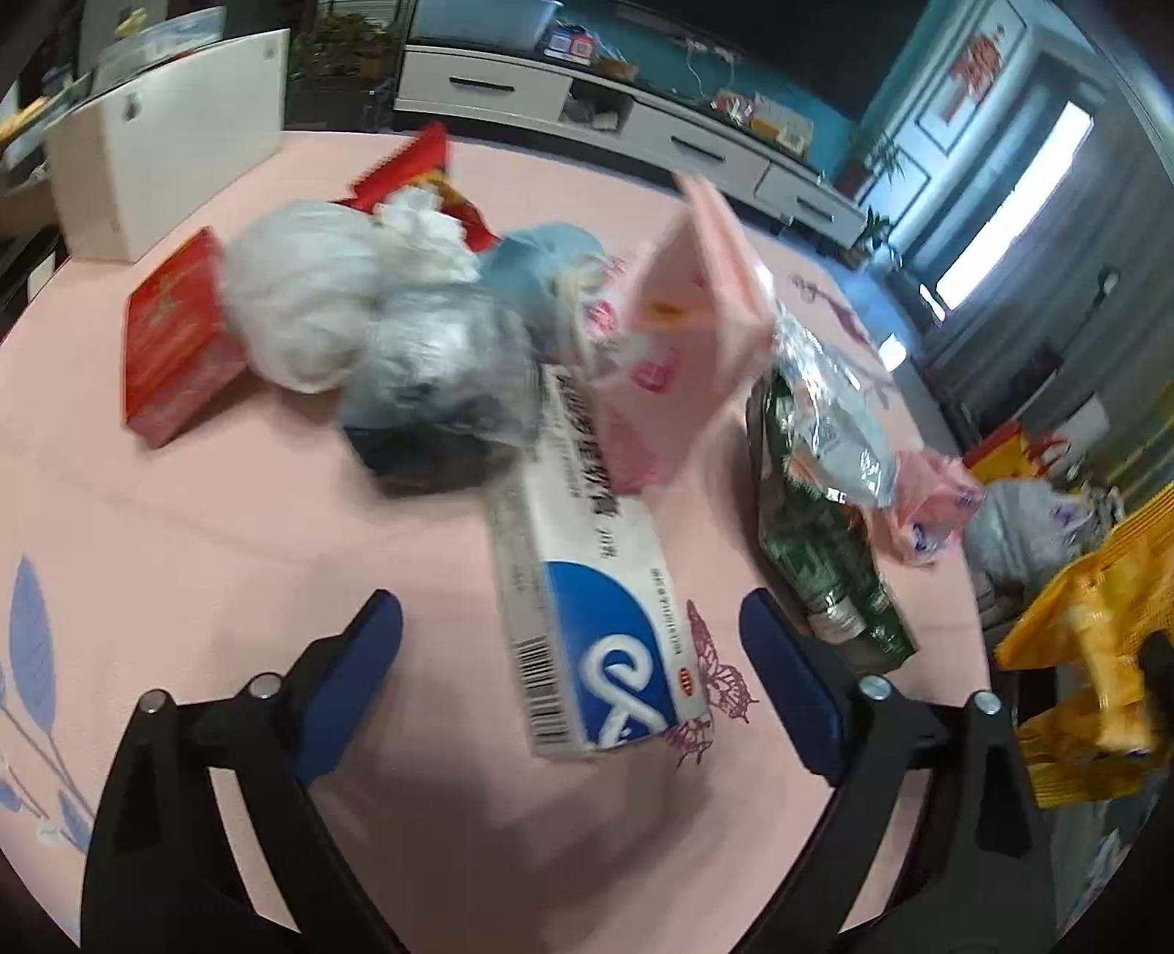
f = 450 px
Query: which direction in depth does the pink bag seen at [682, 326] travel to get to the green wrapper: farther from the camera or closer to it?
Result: Farther.
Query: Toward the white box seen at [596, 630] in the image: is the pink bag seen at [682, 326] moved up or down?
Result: Down.
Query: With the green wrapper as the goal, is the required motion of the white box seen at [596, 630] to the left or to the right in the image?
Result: Right.
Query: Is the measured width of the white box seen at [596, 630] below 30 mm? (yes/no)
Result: No.
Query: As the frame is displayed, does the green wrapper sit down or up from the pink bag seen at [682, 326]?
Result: Down.
